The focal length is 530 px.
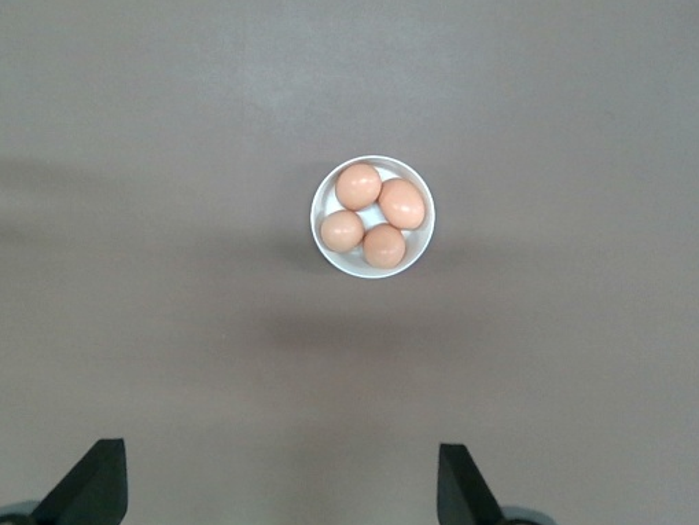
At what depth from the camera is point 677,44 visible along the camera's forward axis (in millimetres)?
535

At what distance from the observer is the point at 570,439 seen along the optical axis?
63.7 centimetres

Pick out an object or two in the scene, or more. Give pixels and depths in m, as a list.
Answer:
- round white bowl (374, 217): 0.544 m

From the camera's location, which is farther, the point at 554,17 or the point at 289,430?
the point at 289,430

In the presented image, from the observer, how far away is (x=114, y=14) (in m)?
0.514

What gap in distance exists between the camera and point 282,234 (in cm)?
57.1

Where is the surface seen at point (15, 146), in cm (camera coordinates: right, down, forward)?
(-35.4, -12.3, 54.1)

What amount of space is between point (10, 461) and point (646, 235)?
0.784 m

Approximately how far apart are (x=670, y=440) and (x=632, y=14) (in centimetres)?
47.6

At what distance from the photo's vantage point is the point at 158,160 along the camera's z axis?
1.799 ft

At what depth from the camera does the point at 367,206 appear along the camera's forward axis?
53.3 centimetres

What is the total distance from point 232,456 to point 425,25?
52.6cm

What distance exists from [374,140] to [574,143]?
0.206 meters

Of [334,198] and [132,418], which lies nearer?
[334,198]

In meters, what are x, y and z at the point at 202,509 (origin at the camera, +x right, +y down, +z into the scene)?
(-0.183, 0.307, 0.650)

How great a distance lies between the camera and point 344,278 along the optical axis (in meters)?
0.584

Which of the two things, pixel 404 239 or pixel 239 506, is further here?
pixel 239 506

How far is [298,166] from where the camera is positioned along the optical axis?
0.554 metres
